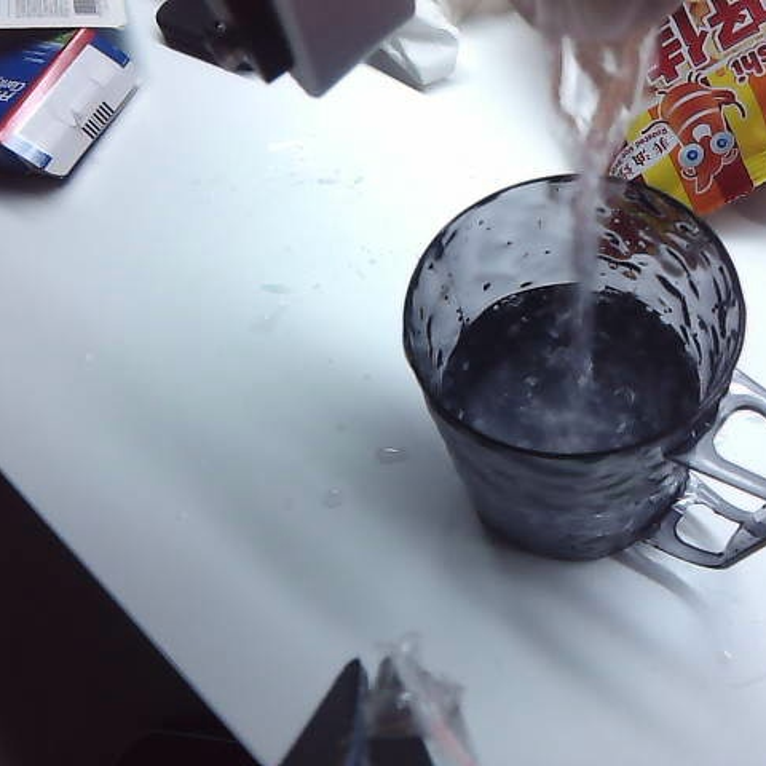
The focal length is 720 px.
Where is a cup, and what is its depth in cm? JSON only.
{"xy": [556, 501], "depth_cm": 18.0}
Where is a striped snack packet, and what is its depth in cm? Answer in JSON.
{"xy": [755, 80], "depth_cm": 25.6}
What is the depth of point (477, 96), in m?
0.34
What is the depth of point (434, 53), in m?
0.34
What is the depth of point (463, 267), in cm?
19.5
